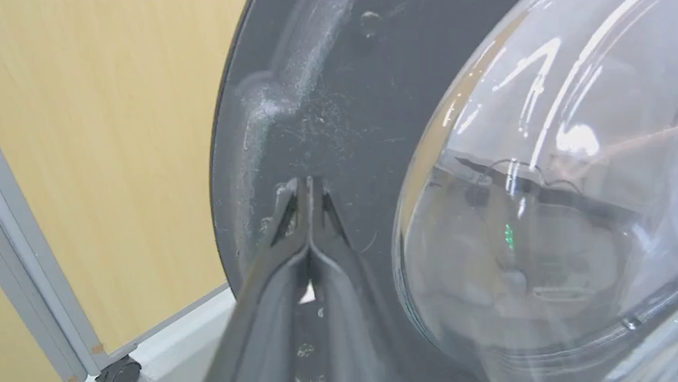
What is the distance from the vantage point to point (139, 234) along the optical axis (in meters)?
0.666

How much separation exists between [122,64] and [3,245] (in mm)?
320

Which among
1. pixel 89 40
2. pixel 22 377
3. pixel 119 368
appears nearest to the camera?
pixel 89 40

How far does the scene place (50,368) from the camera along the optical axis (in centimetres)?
62.5

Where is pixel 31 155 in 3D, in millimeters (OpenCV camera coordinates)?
(-446, -51, 509)

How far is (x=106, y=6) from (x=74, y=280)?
0.449 meters

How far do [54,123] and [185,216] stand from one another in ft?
0.897

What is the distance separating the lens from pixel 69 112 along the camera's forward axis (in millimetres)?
523

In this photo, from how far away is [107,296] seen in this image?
2.198 ft

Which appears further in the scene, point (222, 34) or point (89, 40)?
point (222, 34)

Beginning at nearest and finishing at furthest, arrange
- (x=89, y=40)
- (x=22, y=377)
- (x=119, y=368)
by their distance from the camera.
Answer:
(x=89, y=40)
(x=22, y=377)
(x=119, y=368)

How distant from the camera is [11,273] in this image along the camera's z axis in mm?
539

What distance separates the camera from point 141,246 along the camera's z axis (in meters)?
0.678

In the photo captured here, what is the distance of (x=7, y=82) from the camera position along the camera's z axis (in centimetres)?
46.0

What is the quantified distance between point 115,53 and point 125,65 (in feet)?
0.069

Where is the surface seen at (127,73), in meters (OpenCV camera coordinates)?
(-0.328, -0.181, 0.551)

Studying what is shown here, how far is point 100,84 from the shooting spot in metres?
0.534

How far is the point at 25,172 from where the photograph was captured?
20.13 inches

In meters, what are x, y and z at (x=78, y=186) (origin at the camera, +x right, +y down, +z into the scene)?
(-0.412, -0.006, 0.568)

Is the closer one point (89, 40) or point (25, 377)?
point (89, 40)

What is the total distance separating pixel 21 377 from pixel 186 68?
578 millimetres

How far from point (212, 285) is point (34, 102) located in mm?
493
